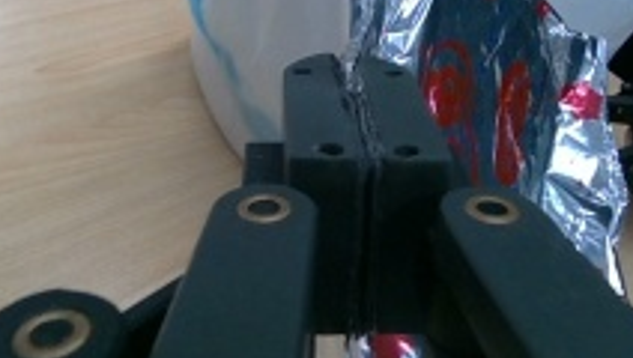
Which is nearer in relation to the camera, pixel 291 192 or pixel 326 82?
pixel 291 192

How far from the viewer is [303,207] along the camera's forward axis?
0.08 m

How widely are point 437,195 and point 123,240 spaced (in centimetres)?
27.2

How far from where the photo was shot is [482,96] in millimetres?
137

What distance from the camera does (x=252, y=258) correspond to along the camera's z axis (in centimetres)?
6.9

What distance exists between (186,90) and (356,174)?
0.35 metres

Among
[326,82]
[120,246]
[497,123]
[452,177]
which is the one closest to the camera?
[452,177]

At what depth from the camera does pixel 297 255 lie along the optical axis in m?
0.07

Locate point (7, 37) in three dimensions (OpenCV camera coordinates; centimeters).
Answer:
(-19.5, -8.9, 39.6)

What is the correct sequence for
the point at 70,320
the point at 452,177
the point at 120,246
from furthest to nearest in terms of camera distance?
the point at 120,246 > the point at 452,177 > the point at 70,320

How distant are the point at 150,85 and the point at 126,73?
17 millimetres

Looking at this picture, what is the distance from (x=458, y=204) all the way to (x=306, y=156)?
21mm

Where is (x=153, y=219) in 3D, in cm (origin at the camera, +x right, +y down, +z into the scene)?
(-8.7, 2.1, 34.7)

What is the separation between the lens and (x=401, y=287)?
3.61 inches

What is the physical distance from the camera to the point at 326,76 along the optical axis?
0.12 metres

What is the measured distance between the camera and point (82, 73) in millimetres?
397

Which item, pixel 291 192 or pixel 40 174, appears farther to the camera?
pixel 40 174

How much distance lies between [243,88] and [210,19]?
40 millimetres

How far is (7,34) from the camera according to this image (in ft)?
1.30

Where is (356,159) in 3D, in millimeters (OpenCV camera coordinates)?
(5, -3, 86)

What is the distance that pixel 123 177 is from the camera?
1.173 ft

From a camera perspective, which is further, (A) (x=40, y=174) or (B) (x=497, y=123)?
(A) (x=40, y=174)
